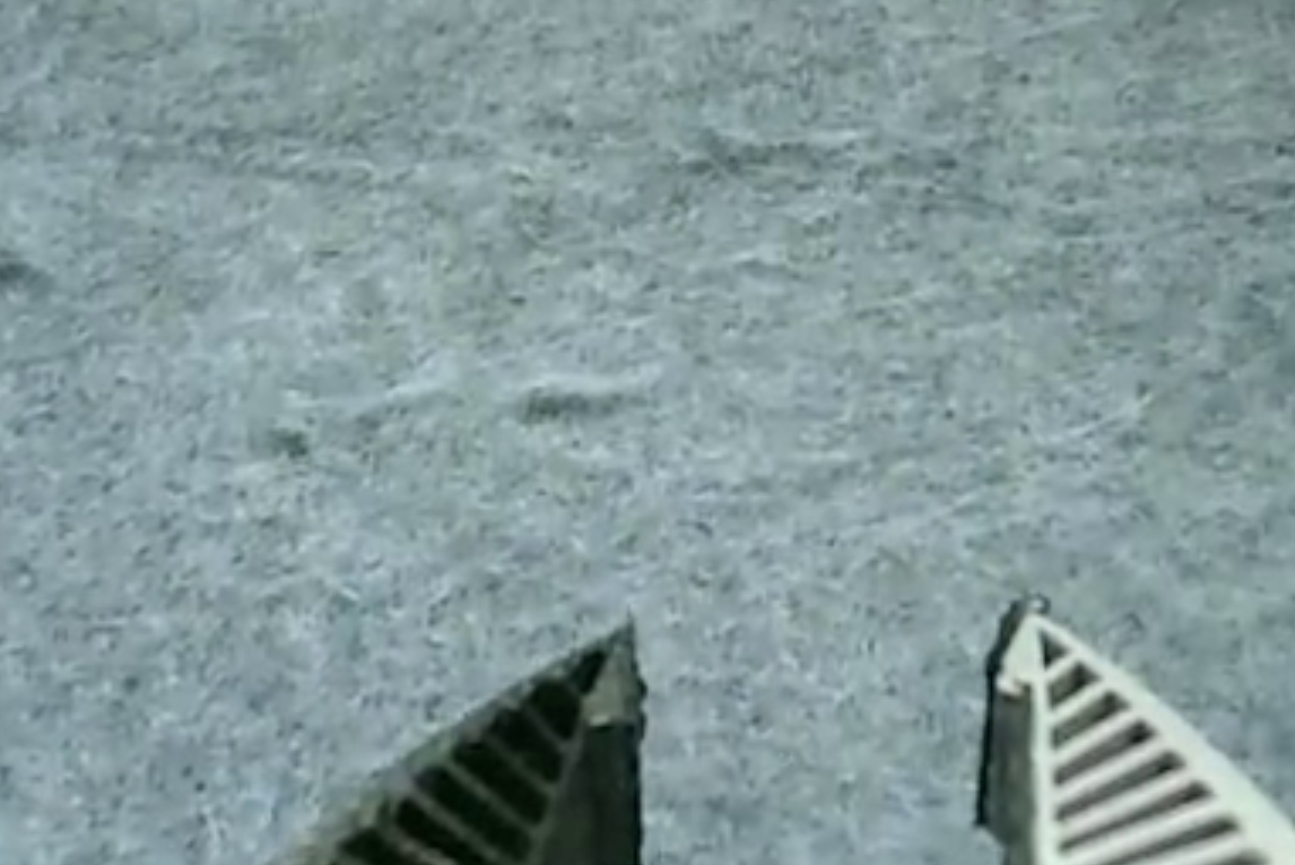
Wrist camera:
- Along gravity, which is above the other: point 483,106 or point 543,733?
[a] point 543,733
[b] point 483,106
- a
